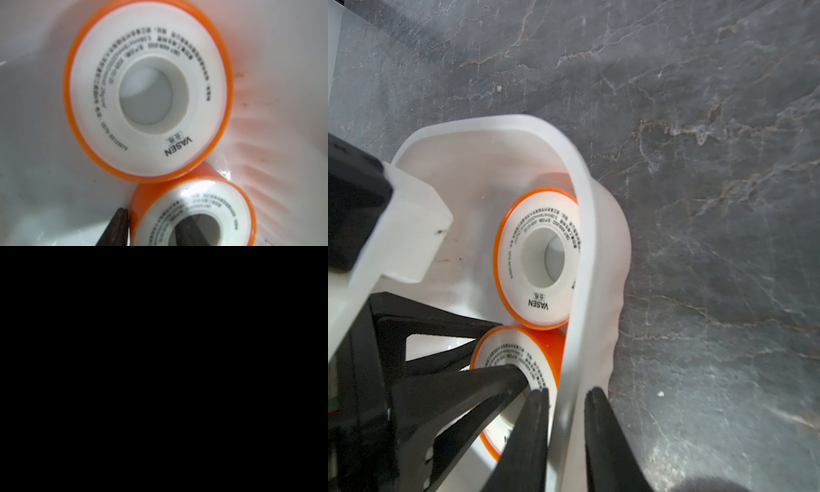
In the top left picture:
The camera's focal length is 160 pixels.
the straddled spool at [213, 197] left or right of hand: Right
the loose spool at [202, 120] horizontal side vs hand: Right
